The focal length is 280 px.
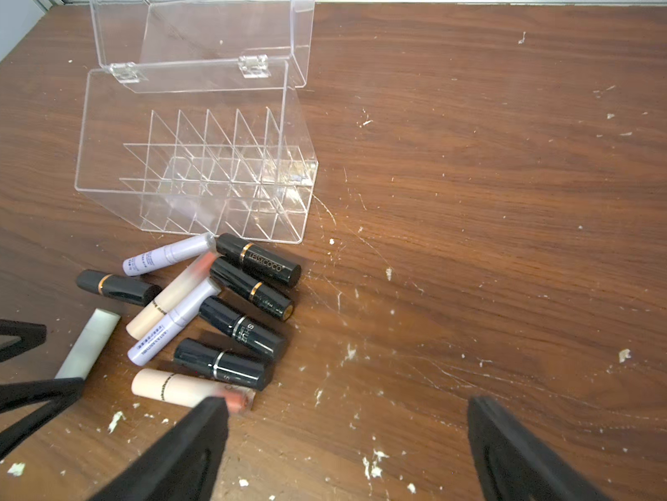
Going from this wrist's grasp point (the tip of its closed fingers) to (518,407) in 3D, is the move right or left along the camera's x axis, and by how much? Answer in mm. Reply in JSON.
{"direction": "right", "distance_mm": 129}

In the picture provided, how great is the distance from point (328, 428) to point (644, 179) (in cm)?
33.9

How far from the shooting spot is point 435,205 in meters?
0.266

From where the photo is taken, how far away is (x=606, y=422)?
0.611ft

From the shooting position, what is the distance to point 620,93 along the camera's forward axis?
0.288m

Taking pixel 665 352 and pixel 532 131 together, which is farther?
pixel 532 131

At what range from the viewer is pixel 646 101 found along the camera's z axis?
0.921 ft

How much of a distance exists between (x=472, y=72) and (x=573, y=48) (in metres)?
0.117

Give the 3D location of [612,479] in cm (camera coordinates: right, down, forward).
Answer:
(17.6, 13.5, 17.5)

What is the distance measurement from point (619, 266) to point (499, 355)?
4.81 inches

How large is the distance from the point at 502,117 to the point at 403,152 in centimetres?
11.0

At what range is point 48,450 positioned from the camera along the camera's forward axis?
22.5cm

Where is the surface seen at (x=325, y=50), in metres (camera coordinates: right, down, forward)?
(-0.010, -0.251, 0.377)

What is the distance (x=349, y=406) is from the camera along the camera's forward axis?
210mm

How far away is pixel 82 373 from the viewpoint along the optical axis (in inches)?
9.42

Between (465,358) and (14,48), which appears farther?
(14,48)

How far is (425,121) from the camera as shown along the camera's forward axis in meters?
0.306

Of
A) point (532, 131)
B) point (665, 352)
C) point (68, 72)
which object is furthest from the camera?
point (68, 72)

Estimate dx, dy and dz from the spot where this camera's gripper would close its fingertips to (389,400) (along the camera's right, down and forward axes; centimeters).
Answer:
(4.1, 5.3, 11.2)

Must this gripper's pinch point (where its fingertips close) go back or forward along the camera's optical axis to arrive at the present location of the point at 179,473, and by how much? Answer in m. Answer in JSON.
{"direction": "back", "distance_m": 0.027}

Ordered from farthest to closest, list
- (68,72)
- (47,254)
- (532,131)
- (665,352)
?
1. (68,72)
2. (47,254)
3. (532,131)
4. (665,352)

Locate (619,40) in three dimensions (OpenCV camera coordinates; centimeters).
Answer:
(32.6, -22.4, 31.5)

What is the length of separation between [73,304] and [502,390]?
0.390 m

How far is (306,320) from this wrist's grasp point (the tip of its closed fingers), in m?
0.146

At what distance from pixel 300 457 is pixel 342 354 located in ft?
0.237

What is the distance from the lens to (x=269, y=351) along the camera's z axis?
0.216 metres

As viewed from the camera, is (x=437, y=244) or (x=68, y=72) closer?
(x=437, y=244)
